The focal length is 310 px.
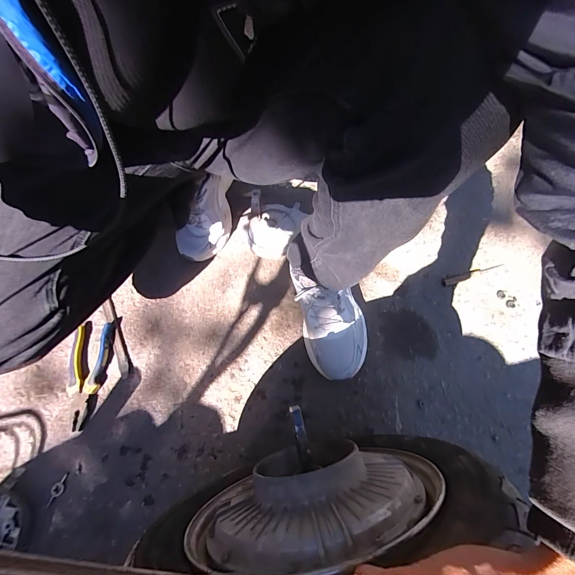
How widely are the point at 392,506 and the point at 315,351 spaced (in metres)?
0.29

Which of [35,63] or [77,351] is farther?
[77,351]

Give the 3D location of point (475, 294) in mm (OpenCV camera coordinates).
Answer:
(381, 14, 621)

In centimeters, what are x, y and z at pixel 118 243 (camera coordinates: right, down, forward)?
(-24.0, -6.3, 43.5)

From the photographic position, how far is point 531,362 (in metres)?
0.57

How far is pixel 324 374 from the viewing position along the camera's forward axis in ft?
1.75

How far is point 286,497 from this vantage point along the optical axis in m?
0.28

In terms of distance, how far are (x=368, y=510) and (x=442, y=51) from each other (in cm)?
32.1

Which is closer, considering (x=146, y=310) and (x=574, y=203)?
(x=574, y=203)

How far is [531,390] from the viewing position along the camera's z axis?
540mm

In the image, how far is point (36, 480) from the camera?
0.50m

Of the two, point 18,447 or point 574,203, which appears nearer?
point 574,203

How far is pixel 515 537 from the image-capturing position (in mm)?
208

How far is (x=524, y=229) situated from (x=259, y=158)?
2.079 ft

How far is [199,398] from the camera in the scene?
55.5cm

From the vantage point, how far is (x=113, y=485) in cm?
50.0

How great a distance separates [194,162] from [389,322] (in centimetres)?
44.5

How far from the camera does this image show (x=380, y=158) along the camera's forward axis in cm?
21.0

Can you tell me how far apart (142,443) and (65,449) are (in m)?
0.13

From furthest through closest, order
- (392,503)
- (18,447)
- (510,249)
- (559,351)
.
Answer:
(510,249), (18,447), (392,503), (559,351)

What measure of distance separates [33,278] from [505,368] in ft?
2.41

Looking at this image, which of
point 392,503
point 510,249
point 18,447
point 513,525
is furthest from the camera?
point 510,249

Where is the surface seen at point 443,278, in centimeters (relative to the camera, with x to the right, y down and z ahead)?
(32.4, -1.9, 63.7)
